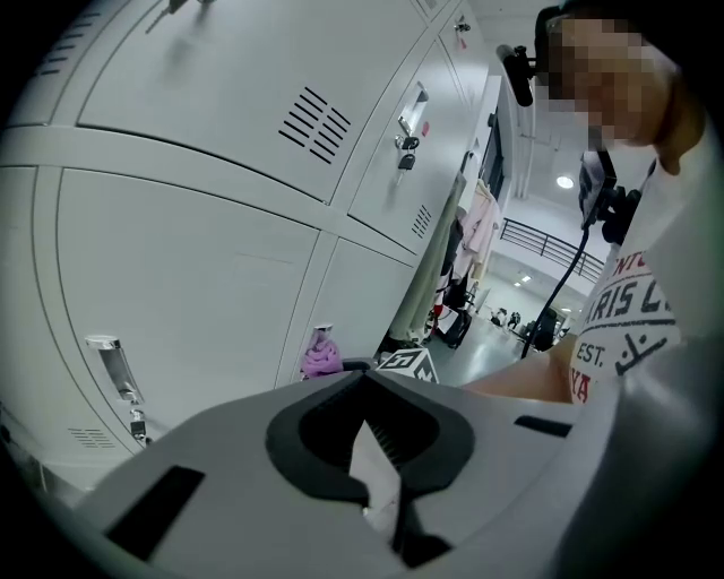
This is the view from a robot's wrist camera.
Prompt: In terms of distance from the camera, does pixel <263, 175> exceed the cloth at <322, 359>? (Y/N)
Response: N.

